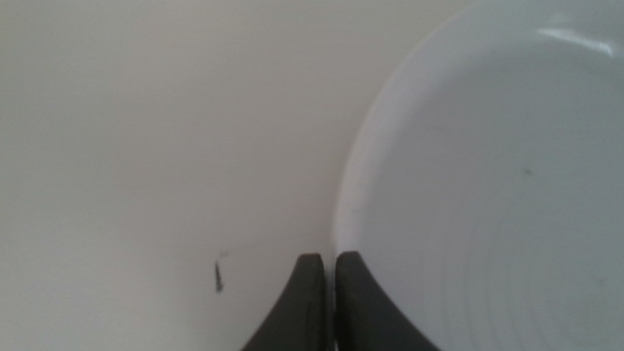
The direct distance between the surface at (x=333, y=179) and the surface at (x=70, y=92) works out to 3.4 inches.
The surface at (x=321, y=150) appears at a camera distance of 6.1 inches.
The camera is separated from the surface at (x=361, y=316) by 3.4 inches.
The surface at (x=321, y=150) and the surface at (x=361, y=316) are 3.0 inches apart.
The camera depth at the surface at (x=130, y=168) is 5.7 inches.
From where the picture was taken, the surface at (x=548, y=160) is about 6.1 inches away.
Seen from the camera, the surface at (x=333, y=179) lies at a depth of 6.0 inches.
